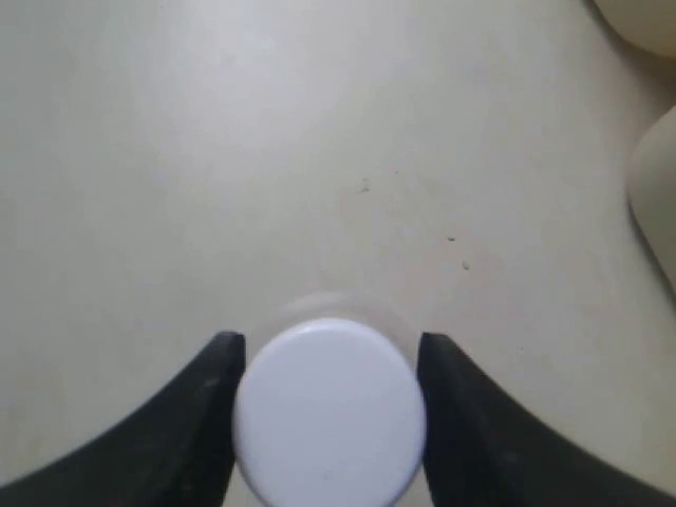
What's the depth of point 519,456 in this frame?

About 7.1cm

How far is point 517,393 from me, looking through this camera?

About 24.5cm

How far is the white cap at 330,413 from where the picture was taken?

About 9.9cm

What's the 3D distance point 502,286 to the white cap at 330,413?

About 17.7cm

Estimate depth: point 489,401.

About 8.4cm

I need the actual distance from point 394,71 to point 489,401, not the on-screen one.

About 22.8cm

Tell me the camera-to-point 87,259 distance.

About 26.4cm

